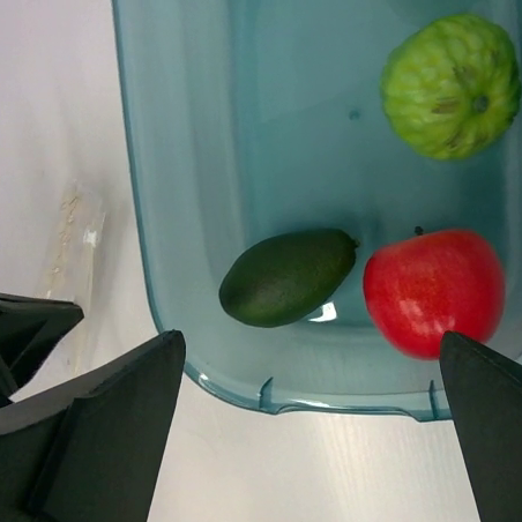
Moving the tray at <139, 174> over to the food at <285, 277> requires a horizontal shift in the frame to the right.
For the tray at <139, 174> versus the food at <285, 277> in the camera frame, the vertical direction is up.
